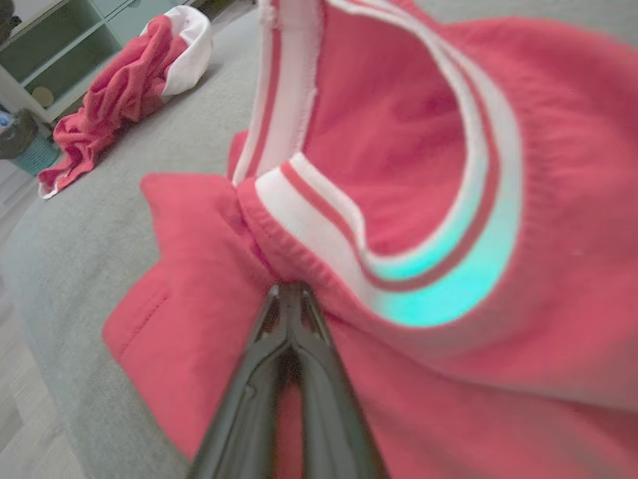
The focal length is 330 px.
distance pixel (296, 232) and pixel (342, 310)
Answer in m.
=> 0.027 m
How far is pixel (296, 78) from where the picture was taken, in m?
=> It's about 0.130 m away.
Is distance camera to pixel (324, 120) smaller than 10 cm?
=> nope
